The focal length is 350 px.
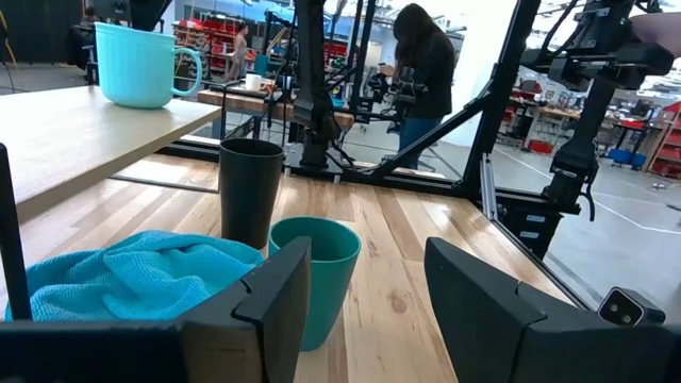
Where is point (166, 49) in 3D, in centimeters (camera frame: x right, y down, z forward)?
(-21.7, -17.8, 42.0)

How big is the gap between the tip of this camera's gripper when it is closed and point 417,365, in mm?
254

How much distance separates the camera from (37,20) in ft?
15.422

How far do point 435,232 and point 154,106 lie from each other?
1.526ft

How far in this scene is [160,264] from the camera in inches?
11.96

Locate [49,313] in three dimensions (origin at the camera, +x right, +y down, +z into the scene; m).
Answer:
(-0.237, 0.096, 0.275)

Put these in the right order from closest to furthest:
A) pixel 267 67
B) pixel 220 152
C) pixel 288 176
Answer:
1. pixel 220 152
2. pixel 288 176
3. pixel 267 67

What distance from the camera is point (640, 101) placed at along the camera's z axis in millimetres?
4773

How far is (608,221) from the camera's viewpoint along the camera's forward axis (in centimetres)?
356.2

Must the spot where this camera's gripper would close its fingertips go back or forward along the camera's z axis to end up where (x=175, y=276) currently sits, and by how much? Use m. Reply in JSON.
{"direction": "forward", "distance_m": 0.192}

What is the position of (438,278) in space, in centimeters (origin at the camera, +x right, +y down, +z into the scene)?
(2.6, 2.3, 9.5)

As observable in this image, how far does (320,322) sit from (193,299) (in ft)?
0.347

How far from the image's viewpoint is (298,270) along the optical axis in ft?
0.276

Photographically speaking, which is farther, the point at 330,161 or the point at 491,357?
the point at 330,161

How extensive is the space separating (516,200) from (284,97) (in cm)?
113.2

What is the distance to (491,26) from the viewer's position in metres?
3.861

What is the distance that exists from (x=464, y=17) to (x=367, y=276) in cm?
440.0

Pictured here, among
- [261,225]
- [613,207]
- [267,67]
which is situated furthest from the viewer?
[613,207]

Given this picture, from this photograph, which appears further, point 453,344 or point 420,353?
point 420,353

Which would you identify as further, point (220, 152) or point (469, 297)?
point (220, 152)

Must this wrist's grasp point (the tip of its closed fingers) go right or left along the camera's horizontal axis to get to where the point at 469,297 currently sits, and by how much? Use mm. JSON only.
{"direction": "right", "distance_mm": 19}

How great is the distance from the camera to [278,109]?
5.445 ft

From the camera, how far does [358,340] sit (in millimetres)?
329

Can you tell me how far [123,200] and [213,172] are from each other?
18.7 cm

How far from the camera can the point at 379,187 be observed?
2.502 feet

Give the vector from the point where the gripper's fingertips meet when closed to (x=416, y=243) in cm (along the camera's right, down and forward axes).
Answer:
(10.6, 5.7, 43.2)

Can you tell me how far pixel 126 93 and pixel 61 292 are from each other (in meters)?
0.238
